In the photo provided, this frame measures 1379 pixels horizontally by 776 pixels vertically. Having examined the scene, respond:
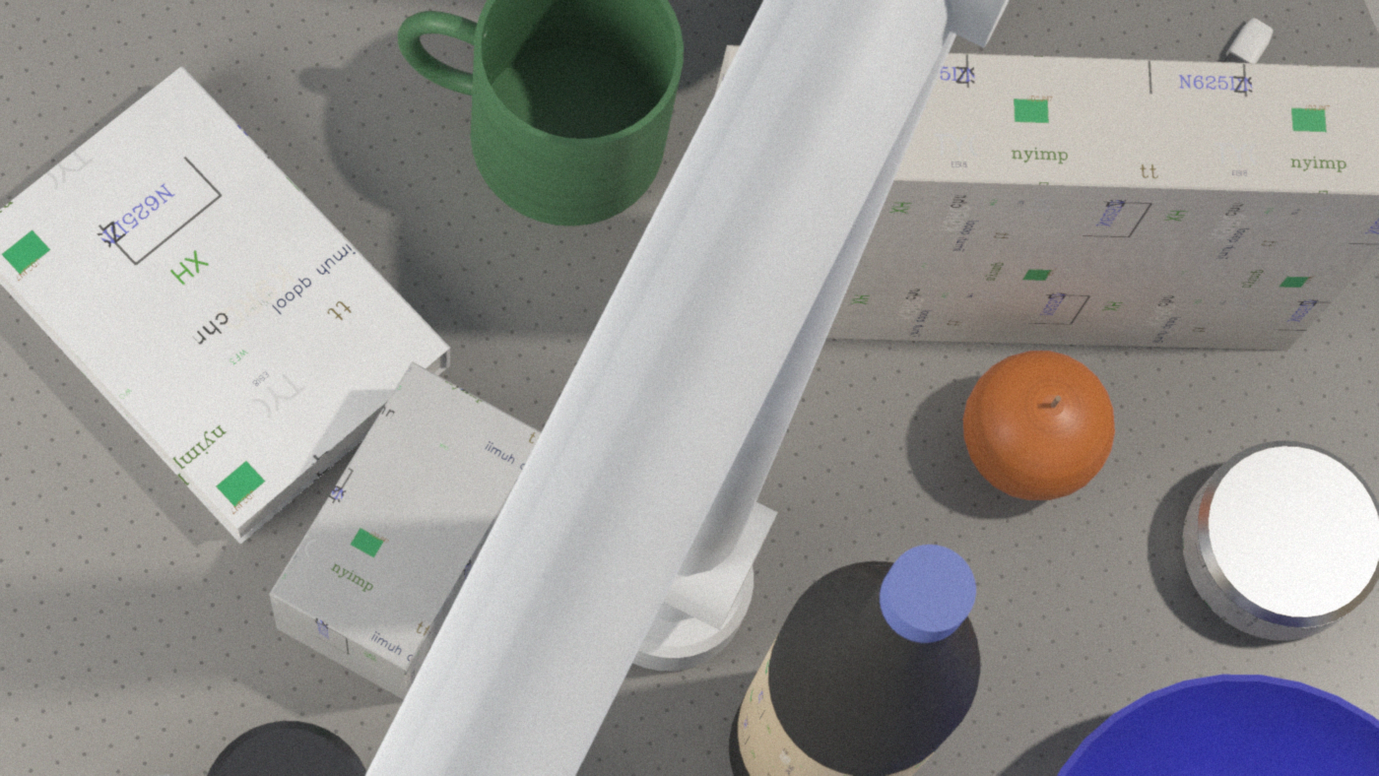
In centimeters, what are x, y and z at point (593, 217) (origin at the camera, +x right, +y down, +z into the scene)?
(-4.4, -7.8, 130.7)

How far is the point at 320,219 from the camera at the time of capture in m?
1.276

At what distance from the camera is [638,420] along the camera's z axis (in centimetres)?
63.2

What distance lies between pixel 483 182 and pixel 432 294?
0.194 feet

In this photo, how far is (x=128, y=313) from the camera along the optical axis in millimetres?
1255

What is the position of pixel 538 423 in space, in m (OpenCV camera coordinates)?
(-0.067, 0.016, 1.284)

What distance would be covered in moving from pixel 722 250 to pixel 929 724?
450mm

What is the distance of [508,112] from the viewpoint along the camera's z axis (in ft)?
4.013

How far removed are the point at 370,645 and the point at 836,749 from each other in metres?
0.220

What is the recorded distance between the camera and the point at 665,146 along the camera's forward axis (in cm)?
132.4

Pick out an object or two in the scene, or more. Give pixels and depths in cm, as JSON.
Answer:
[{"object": "book", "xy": [211, 302], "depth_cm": 126.0}, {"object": "plug", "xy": [1249, 42], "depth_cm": 136.3}]

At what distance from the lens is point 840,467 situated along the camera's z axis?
1.291 m

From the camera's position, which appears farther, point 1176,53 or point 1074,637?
point 1176,53

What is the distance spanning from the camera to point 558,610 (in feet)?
2.056

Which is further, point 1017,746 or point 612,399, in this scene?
point 1017,746

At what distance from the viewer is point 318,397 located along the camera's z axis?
49.26 inches

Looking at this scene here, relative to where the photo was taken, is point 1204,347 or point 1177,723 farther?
point 1204,347

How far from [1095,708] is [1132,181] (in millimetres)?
262
